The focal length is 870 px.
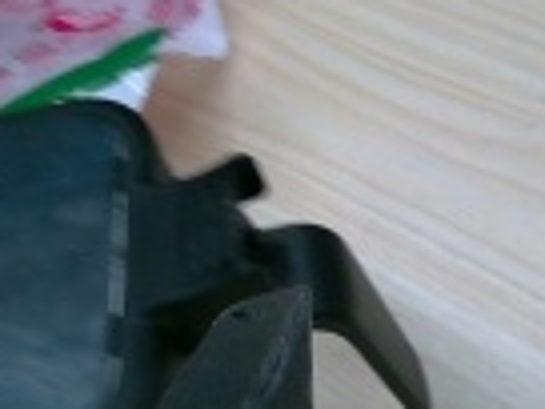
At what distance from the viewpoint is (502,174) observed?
234 millimetres

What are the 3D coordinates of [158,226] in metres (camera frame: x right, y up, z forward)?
(-0.016, -0.004, 0.135)

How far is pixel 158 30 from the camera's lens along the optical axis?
24.0cm

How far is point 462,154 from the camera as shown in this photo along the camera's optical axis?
0.795ft

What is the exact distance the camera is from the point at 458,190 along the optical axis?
0.235 metres

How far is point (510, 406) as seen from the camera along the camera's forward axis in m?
0.192

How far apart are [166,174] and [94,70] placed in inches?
3.39

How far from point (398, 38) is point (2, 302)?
17.6 cm

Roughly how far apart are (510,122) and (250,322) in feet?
0.560

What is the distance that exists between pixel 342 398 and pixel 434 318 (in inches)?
1.19

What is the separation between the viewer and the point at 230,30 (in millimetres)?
303

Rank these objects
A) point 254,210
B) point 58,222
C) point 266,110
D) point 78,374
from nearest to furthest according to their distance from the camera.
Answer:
point 78,374
point 58,222
point 254,210
point 266,110

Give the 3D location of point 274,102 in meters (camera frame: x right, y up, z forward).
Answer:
(0.002, 0.031, 0.276)

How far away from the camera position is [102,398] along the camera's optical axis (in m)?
0.112

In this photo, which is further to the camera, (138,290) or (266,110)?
(266,110)

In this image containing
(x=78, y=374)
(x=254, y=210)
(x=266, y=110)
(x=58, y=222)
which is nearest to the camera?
(x=78, y=374)

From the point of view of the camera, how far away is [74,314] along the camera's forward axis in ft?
0.431

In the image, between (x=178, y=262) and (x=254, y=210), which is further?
(x=254, y=210)

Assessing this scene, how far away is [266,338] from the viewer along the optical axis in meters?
0.089

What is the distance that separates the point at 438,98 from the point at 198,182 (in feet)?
0.458

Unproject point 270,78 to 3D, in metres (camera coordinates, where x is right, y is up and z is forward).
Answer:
(0.001, 0.039, 0.283)

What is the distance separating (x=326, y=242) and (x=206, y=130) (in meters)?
0.149
